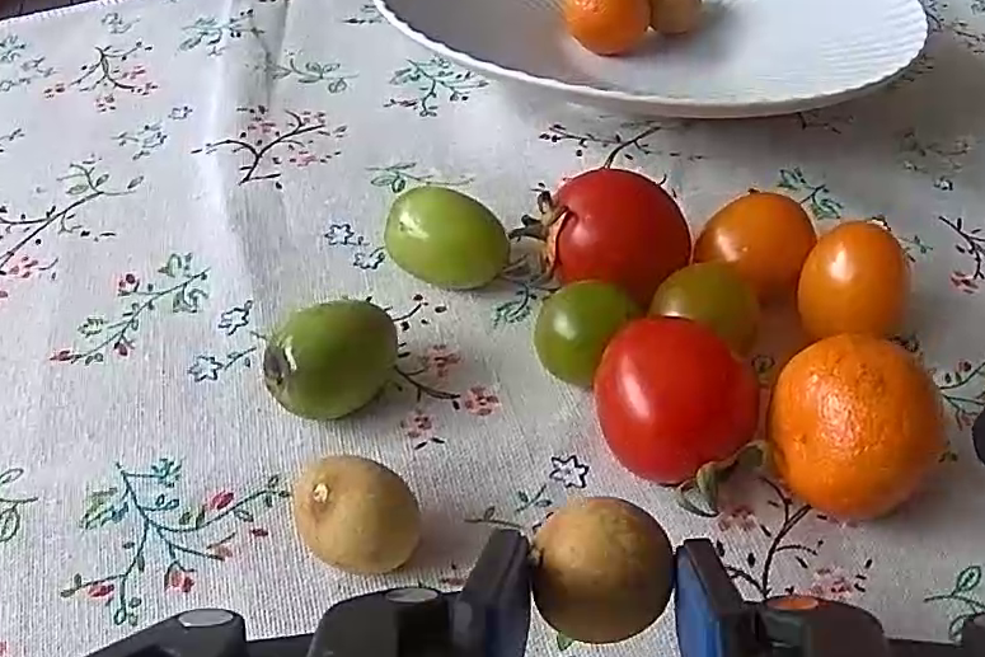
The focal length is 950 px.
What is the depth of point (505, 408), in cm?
22.5
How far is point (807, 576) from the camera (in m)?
0.198
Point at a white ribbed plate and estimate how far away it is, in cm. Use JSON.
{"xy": [807, 23], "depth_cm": 34.9}
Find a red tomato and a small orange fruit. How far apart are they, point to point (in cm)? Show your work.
Red tomato: at (674, 390), depth ≈ 19.8 cm
Small orange fruit: at (857, 425), depth ≈ 18.8 cm
Offset in the image plane ≈ 3.8 cm
Depth offset = 19.8 − 18.8 = 1.0 cm
Total distance = √(offset in the image plane² + depth offset²) = √(3.8² + 1.0²) = 3.9 cm
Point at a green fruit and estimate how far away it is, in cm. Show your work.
Location: (327, 361)
Opposite edges: (262, 360), (394, 360)
Size in pixels = 394 − 262 = 132 px
Physical size ≈ 3.1 cm
Distance = focal length × physical size ÷ size in pixels = 950 × 3.1 ÷ 132 = 22.3 cm
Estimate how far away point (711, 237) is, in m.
0.253
